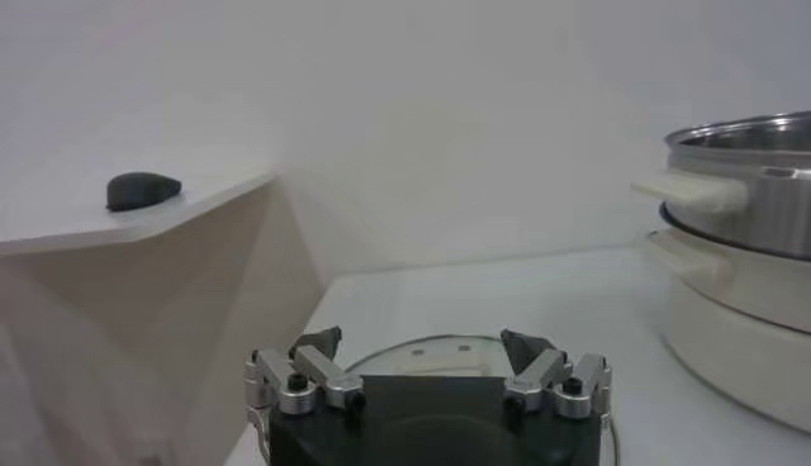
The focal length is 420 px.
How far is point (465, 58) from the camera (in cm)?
64.7
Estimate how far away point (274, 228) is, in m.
0.752
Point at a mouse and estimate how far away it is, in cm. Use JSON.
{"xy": [140, 190], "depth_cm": 49.2}
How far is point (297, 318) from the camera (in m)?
0.814
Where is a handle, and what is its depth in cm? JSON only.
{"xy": [711, 194], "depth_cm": 30.6}
